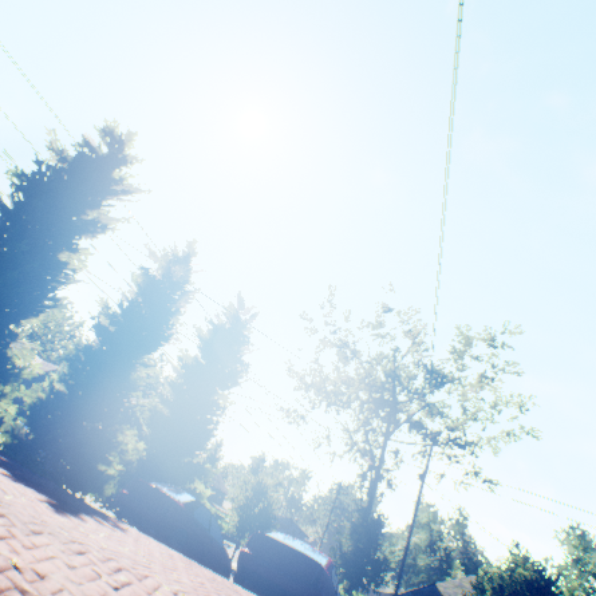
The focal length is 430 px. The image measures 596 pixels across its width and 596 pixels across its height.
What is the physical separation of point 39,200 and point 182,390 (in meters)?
11.1

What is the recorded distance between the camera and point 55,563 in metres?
3.39

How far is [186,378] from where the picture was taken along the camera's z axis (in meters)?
20.7

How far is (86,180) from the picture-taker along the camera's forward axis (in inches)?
505

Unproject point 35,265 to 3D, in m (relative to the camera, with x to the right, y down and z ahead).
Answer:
(-7.34, -0.88, 11.17)

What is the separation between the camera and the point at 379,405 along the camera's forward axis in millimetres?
33537

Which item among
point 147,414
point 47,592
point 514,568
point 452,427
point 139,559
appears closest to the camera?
point 47,592

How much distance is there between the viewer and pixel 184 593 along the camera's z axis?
4425mm

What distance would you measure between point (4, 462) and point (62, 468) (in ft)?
25.6

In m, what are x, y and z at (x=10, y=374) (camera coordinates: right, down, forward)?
(-7.62, 2.03, 10.54)

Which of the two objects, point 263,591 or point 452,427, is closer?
point 263,591

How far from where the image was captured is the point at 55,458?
13906 millimetres

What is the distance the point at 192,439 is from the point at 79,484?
6.59 m

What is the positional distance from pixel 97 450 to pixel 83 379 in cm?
242

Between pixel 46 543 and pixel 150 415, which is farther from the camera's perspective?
pixel 150 415

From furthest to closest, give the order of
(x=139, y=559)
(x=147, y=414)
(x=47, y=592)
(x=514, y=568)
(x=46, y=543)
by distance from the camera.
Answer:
(x=147, y=414)
(x=514, y=568)
(x=139, y=559)
(x=46, y=543)
(x=47, y=592)

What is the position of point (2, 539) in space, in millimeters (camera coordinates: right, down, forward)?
(-2410, 1959, 3254)

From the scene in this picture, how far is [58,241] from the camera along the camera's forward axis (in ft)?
40.1

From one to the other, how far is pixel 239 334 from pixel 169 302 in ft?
20.2

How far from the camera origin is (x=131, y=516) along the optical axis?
1056 centimetres

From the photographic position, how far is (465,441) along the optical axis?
30147 mm

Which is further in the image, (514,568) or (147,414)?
(147,414)

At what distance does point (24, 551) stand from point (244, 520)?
29.8m
